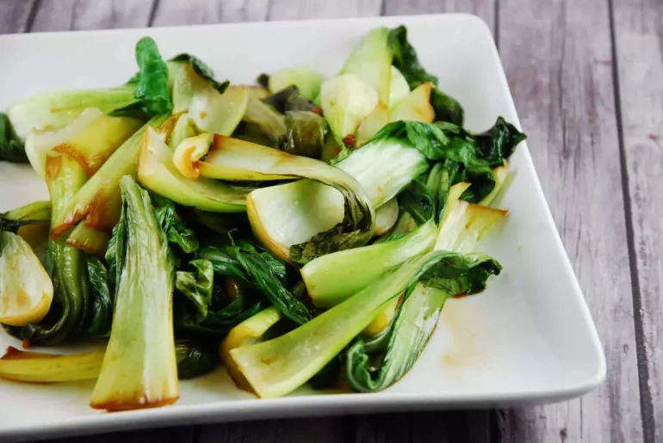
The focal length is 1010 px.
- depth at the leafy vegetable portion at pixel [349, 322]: 0.370m
